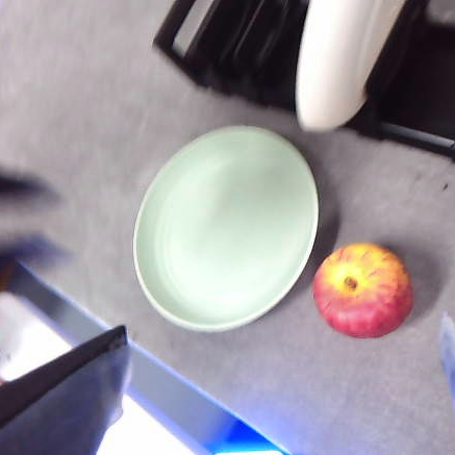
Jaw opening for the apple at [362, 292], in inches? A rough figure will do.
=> 3 in
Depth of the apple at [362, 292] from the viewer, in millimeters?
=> 334 mm
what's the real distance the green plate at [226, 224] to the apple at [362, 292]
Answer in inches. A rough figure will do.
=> 7 in
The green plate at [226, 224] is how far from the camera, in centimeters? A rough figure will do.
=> 46 cm
